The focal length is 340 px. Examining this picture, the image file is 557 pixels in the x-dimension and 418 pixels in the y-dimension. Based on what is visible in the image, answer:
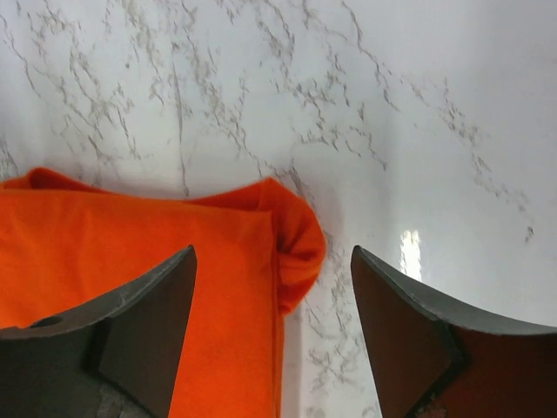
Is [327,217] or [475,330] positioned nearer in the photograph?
[475,330]

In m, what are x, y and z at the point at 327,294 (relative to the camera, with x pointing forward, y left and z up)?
(0.213, -0.032, -0.053)

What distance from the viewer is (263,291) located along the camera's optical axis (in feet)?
0.60

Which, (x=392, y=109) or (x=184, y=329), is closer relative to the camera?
(x=184, y=329)

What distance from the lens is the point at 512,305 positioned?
7.47 inches

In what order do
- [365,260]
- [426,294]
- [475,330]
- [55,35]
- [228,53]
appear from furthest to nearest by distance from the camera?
1. [55,35]
2. [228,53]
3. [365,260]
4. [426,294]
5. [475,330]

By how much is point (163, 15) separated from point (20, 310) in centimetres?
21.0

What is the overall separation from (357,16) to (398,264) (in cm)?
14.5

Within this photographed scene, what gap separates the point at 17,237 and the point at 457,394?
0.792ft

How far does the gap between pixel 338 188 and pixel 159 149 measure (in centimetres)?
12.1

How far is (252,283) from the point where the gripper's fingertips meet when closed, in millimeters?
41

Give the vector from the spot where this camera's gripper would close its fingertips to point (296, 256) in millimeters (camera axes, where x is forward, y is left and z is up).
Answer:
(40, -13, -5)

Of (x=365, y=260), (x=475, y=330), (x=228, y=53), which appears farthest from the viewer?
(x=228, y=53)

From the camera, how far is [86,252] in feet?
0.67

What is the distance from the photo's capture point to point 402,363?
0.296ft

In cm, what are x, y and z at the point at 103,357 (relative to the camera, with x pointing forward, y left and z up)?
(7.1, 3.6, -3.1)

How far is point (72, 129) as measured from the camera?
0.24m

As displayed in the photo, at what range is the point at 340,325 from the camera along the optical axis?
0.21m

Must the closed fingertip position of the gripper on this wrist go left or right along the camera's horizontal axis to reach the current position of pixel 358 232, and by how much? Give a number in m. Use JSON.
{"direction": "right", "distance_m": 0.051}

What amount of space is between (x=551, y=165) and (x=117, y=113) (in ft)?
0.87

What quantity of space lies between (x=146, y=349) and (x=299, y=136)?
0.15 metres

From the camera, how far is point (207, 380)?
0.20m

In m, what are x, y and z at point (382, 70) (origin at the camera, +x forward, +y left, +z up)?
(0.192, -0.060, 0.079)

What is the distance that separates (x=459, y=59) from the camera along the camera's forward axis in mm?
183

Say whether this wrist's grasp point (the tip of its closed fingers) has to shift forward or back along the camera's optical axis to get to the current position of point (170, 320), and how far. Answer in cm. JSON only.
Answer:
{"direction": "back", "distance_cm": 3.7}

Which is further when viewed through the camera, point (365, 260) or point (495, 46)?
point (495, 46)

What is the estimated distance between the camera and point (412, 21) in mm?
186
